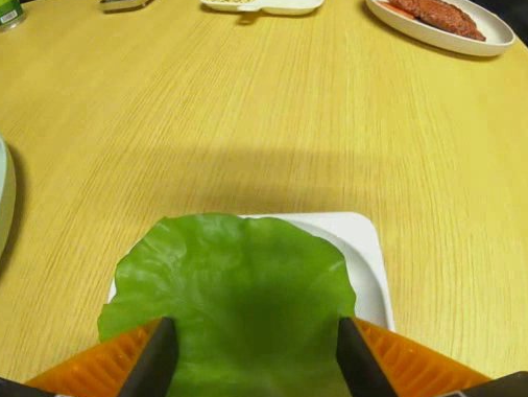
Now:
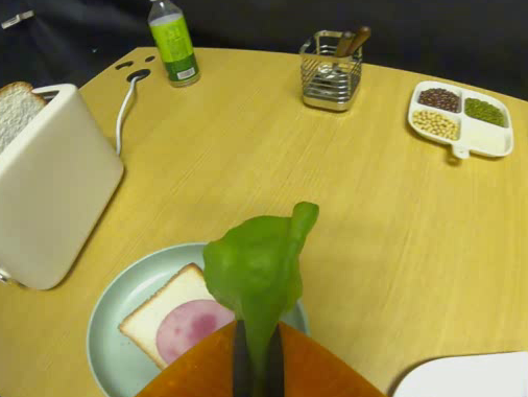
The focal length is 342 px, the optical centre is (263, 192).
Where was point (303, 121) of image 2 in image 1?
[99, 24]
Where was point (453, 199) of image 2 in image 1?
[234, 54]
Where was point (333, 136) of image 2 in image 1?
[117, 30]
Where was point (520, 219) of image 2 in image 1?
[329, 63]
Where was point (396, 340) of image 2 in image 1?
[128, 203]
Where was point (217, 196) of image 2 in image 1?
out of view
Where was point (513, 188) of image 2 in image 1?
[324, 39]
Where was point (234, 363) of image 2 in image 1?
on the gripper
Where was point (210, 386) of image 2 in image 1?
on the gripper
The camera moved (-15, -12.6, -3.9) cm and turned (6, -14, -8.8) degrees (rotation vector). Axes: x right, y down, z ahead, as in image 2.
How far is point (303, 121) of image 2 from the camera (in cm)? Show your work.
In image 1: (99, 24)
Lens distortion: too large to triangulate
Depth by eye: about 48.7 cm
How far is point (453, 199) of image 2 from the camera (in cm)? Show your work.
In image 1: (234, 54)
Lens distortion: too large to triangulate
Depth by eye: about 35.5 cm
